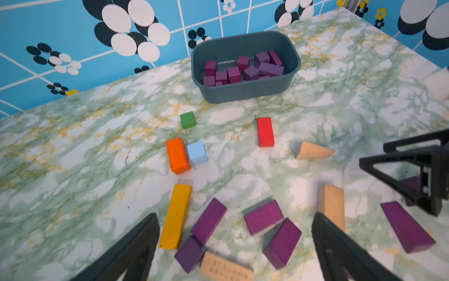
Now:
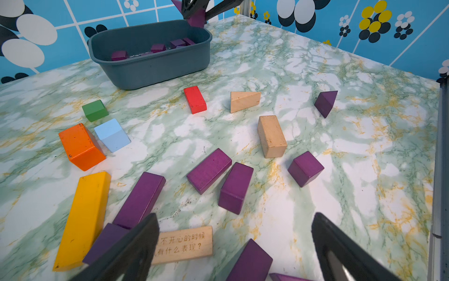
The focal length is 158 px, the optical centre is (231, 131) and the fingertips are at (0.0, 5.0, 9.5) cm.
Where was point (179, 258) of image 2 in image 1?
out of view
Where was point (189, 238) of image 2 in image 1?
[236, 273]
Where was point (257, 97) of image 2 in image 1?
[329, 153]
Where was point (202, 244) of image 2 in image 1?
out of view
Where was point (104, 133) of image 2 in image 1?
[193, 155]
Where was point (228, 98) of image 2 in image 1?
[297, 140]
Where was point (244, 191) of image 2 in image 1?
[287, 257]
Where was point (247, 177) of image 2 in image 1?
[294, 240]
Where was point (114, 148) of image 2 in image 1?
[196, 163]
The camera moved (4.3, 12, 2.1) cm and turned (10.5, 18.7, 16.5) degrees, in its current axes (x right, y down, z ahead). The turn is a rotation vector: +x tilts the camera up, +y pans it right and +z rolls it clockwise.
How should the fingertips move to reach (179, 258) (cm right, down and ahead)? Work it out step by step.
Same point in image 1: out of view, so can't triangulate
Estimated depth ≈ 15.4 cm
Right of the camera ≈ -5.2 cm
Down from the camera ≈ 11.6 cm
From the fingertips = (right, down, depth) - fingertips = (-5.2, 11.6, 15.4) - (0.0, 5.0, 9.5) = (-5.2, 6.6, 5.9) cm
Between the fingers? no
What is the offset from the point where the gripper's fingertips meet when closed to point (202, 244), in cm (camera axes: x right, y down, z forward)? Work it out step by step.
Same point in image 1: out of view, so can't triangulate
Estimated depth ≈ 16.2 cm
Right of the camera ≈ -3.1 cm
Down from the camera ≈ 10.9 cm
From the fingertips = (right, down, depth) - fingertips = (-3.1, 10.9, 16.2) - (0.0, 5.0, 9.5) = (-3.1, 5.9, 6.7) cm
Between the fingers? no
